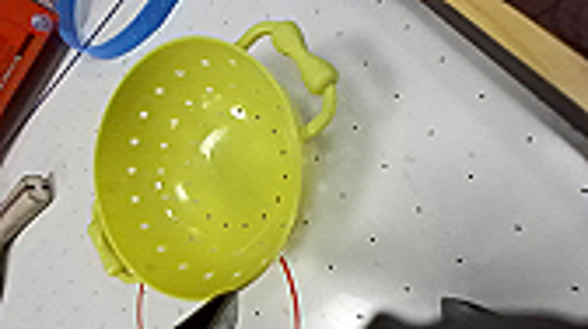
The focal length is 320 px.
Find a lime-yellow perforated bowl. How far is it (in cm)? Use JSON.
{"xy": [204, 134], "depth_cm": 19.1}
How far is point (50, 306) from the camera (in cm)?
26.8
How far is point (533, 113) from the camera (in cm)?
12.6
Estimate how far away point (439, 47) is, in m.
0.15
